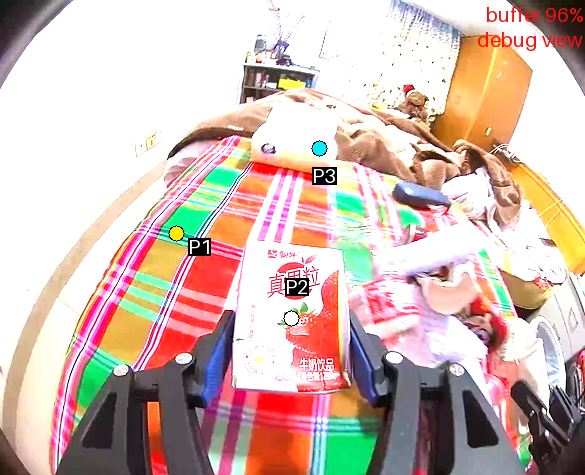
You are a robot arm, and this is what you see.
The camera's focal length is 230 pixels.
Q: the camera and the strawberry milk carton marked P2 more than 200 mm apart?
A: no
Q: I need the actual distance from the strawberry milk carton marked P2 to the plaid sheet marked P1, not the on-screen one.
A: 172 mm
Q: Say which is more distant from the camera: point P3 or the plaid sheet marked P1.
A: point P3
